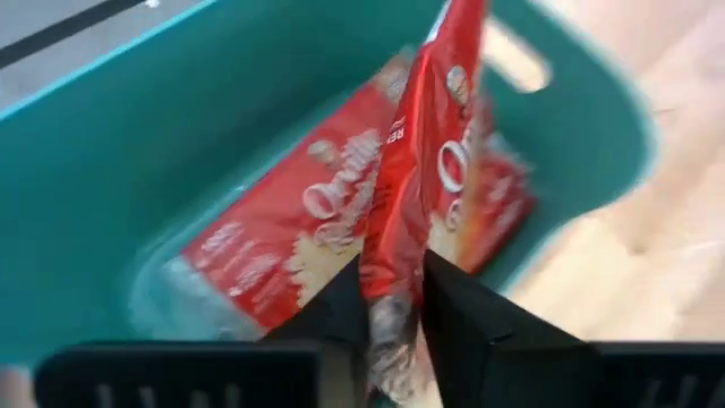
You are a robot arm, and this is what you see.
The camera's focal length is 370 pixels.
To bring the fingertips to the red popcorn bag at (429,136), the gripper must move 0.7 cm to the right, 4.0 cm up and 0.2 cm forward.
